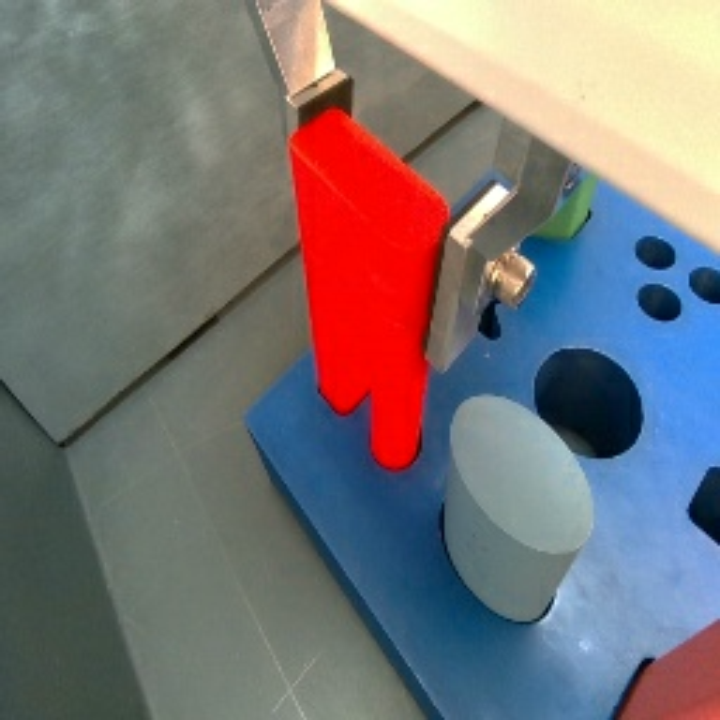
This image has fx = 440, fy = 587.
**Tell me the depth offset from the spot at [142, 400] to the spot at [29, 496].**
-6 cm

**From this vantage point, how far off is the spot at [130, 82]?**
28 cm

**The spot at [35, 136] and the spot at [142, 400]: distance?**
13 cm

